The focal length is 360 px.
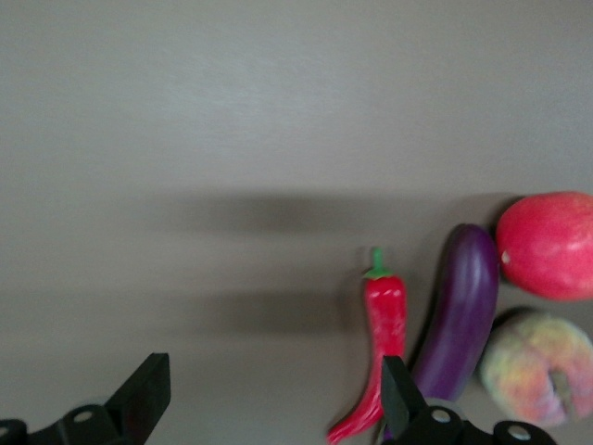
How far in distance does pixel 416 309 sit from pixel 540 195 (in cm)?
12.6

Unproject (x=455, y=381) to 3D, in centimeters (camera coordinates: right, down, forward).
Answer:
(12.0, 11.9, 27.4)

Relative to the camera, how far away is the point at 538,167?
279 mm

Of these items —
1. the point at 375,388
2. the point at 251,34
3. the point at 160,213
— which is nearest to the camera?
the point at 251,34

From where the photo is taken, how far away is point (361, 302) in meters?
0.292

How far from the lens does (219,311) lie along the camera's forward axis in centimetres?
28.5

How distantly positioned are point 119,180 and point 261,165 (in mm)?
104

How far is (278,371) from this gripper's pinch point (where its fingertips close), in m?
0.147

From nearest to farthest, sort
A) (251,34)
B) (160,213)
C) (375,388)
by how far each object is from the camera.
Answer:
(251,34), (160,213), (375,388)

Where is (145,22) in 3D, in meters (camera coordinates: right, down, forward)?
(-0.104, -0.138, 0.241)

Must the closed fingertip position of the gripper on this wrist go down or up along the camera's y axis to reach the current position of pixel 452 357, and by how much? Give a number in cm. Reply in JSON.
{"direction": "down", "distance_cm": 3.7}

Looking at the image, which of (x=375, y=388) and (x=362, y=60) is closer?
(x=362, y=60)

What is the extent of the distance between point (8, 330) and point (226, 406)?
181 millimetres

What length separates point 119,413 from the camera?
112 mm

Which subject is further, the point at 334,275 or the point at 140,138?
the point at 334,275

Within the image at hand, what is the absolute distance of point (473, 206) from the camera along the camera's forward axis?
0.927 feet

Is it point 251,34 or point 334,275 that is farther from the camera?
point 334,275

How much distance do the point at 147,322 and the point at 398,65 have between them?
10.72 inches

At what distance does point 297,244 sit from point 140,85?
6.29 inches

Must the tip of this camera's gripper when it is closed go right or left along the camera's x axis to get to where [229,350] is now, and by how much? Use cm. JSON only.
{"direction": "left", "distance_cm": 4.7}

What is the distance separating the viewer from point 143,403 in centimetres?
12.5

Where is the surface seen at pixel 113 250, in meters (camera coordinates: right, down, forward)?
(-0.141, 0.018, 0.270)

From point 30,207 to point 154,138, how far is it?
0.105 m

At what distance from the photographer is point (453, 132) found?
26.9 cm

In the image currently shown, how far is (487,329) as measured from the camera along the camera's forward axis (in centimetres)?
26.9

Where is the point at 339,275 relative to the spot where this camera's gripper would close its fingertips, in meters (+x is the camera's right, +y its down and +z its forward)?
(0.042, -0.023, 0.122)

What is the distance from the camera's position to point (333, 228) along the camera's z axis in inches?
10.94
